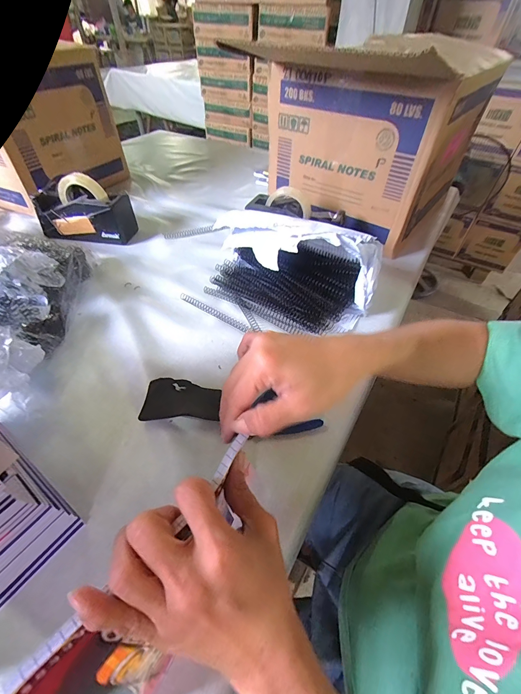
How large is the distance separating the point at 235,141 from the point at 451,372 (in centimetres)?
204.5

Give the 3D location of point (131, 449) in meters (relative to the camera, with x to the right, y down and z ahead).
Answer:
(-0.157, 0.124, 0.365)

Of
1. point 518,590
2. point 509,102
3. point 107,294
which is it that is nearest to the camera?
point 518,590

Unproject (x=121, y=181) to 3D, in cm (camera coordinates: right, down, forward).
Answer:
(-41.1, -48.9, 88.8)

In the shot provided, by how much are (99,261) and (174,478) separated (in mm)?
490

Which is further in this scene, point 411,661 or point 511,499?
point 411,661

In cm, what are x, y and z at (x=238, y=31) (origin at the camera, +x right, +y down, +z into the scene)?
(-10.8, -155.5, 147.9)

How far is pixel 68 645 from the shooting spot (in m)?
0.151

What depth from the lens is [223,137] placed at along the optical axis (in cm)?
187.7

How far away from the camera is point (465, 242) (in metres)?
1.777

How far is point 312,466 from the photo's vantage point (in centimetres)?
33.4

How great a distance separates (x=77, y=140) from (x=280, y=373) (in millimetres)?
896

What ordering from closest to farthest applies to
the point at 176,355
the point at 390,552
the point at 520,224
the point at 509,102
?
the point at 390,552, the point at 176,355, the point at 509,102, the point at 520,224

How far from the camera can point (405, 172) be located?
20.91 inches

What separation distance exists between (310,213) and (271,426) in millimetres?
515

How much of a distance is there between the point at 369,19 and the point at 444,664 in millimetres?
1650

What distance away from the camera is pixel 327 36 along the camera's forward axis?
49.35 inches

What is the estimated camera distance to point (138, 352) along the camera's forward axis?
46.1 cm

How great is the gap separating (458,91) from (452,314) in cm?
145.2

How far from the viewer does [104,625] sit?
0.152 metres

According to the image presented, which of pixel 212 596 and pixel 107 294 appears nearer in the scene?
pixel 212 596

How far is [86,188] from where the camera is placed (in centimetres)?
61.6

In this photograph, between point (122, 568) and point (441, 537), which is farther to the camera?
point (441, 537)
